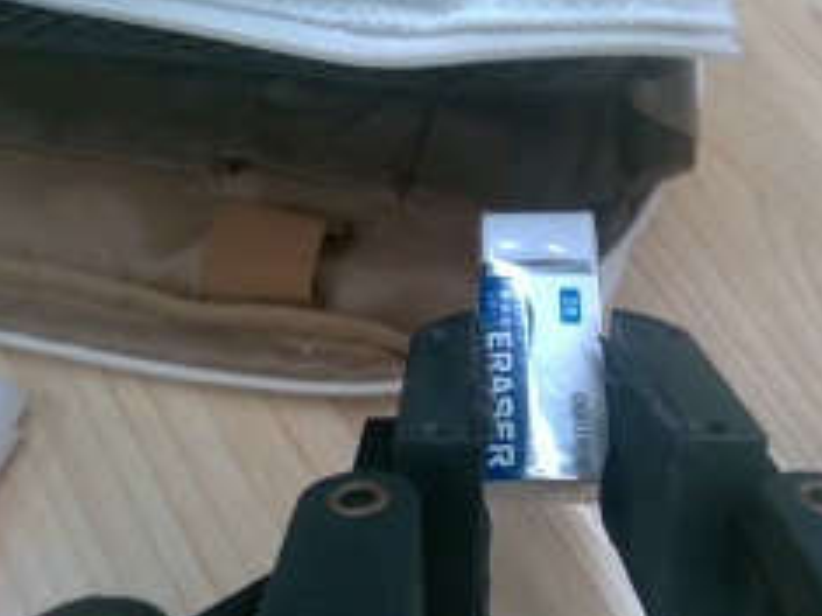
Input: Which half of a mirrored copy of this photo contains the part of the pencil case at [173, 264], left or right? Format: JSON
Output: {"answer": "right"}
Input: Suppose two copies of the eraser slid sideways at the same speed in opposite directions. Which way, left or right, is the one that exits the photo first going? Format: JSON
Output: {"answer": "right"}
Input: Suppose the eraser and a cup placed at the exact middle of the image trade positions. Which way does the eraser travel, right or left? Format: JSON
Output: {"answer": "left"}
